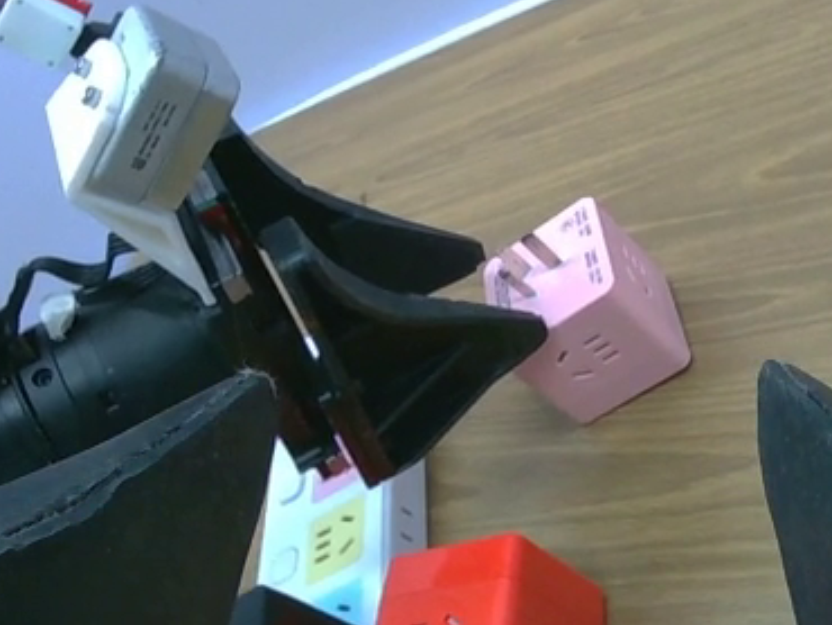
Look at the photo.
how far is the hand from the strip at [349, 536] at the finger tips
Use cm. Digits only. 25.9
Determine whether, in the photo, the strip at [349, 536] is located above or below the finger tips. below
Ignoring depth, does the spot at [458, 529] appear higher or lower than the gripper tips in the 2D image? lower
